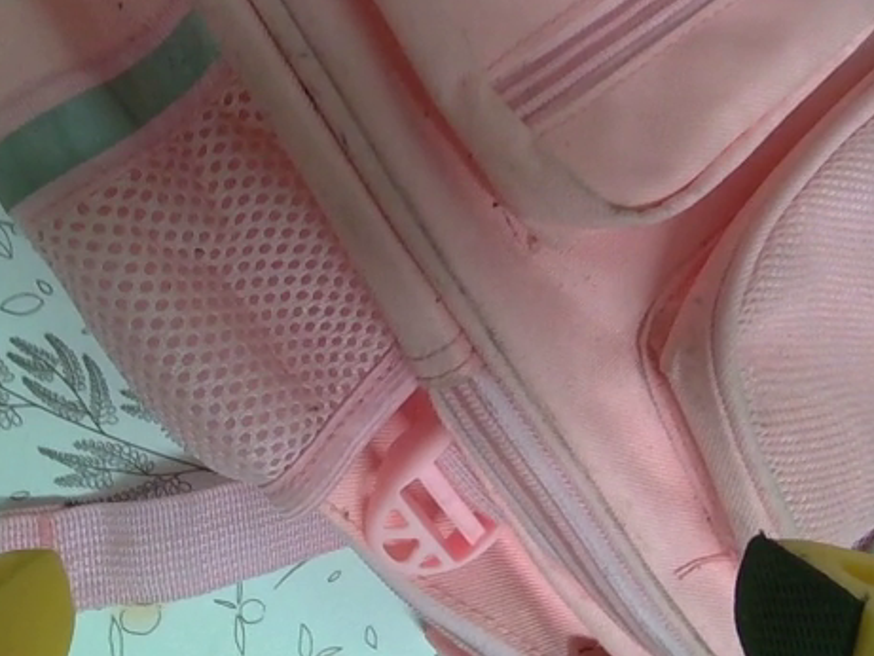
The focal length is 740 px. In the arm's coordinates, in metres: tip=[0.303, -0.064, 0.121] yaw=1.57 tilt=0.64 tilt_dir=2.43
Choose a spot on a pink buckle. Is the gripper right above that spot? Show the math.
Pink buckle: at (437, 507)
Spot straight below the gripper: (287, 495)
Gap right in the image ≈ 0.035 m
Gap up in the image ≈ -0.008 m
Image right, in the arm's axes = (cos(yaw), sin(yaw)) = (cos(1.57), sin(1.57)) = (0.001, 1.000)
Image up, in the arm's axes = (-sin(yaw), cos(yaw)) = (-1.000, 0.001)
Move = gap right · image right + gap up · image up = 0.035 · (0.001, 1.000) + (-0.008) · (-1.000, 0.001) = (0.008, 0.035) m
Target = tip + move = (0.303, -0.064) + (0.008, 0.035) = (0.311, -0.029) m
Length of the move = √(0.008² + 0.035²) = 0.036 m
Lined up (within 0.02 m)? 0.036 ≥ 0.02, so no
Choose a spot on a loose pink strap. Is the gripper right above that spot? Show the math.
Loose pink strap: at (141, 539)
Spot straight below the gripper: (287, 495)
Gap right in the image ≈ -0.021 m
Gap up in the image ≈ -0.020 m
Image right, in the arm's axes = (cos(yaw), sin(yaw)) = (cos(1.57), sin(1.57)) = (0.001, 1.000)
Image up, in the arm's axes = (-sin(yaw), cos(yaw)) = (-1.000, 0.001)
Move = gap right · image right + gap up · image up = -0.021 · (0.001, 1.000) + (-0.020) · (-1.000, 0.001) = (0.020, -0.021) m
Target = tip + move = (0.303, -0.064) + (0.020, -0.021) = (0.323, -0.085) m
Length of the move = √(0.020² + (-0.021)²) = 0.029 m
Lined up (within 0.02 m)? 0.029 ≥ 0.02, so no
